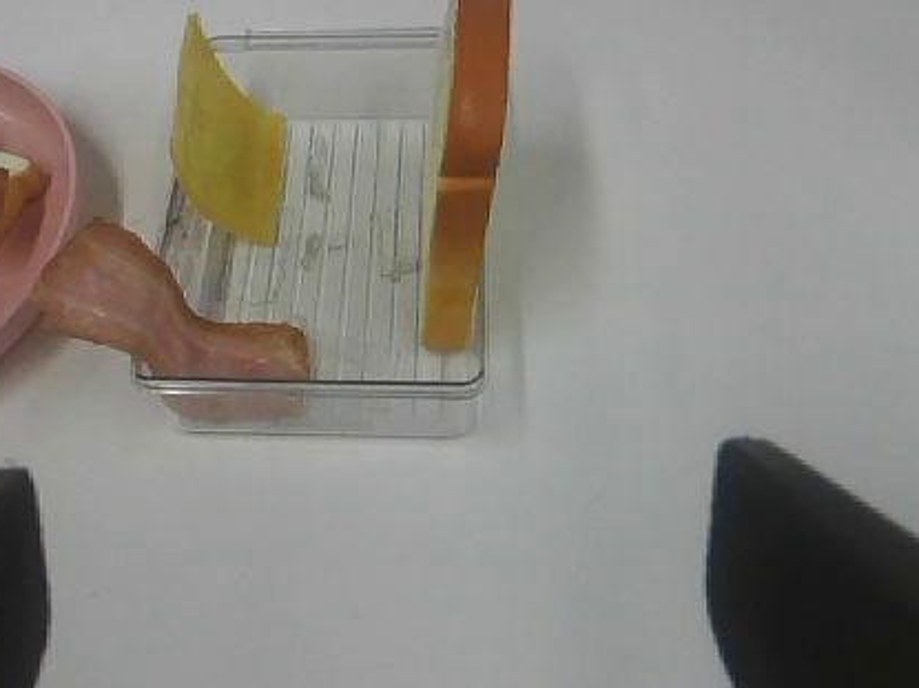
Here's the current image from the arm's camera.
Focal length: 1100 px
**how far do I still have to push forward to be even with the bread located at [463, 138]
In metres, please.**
0.25

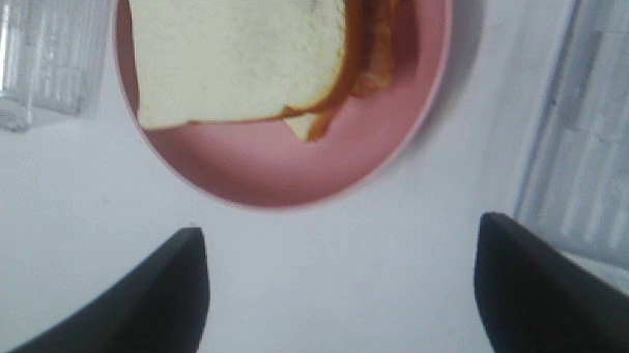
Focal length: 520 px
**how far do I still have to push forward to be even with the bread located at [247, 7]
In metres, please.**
0.16

